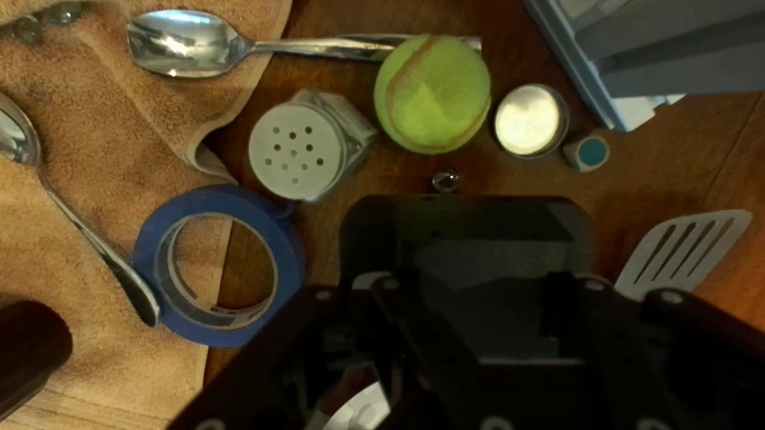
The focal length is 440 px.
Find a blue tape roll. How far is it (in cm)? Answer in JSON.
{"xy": [286, 254], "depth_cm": 28.1}
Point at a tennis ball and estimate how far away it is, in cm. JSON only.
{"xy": [433, 93], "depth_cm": 20.8}
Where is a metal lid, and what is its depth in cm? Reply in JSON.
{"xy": [528, 122], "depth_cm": 27.2}
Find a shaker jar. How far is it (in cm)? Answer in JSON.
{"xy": [296, 153], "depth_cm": 18.5}
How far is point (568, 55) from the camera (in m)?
0.245
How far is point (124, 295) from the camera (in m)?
0.313
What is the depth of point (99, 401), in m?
0.344
